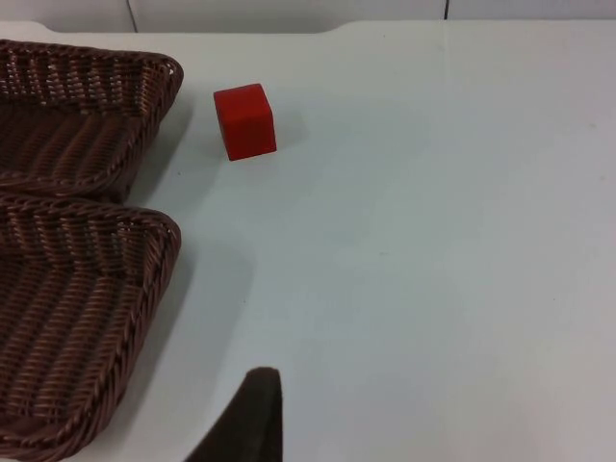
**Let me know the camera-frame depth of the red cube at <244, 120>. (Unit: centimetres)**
55.0 cm from the camera.

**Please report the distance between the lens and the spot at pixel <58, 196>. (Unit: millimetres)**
It's about 474 mm away.

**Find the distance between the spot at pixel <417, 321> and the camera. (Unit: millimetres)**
Its depth is about 449 mm.

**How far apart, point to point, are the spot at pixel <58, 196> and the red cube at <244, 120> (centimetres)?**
Just about 17.9 cm.

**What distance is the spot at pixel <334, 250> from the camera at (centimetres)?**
About 50.0 cm from the camera.

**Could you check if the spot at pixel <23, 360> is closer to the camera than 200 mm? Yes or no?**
no

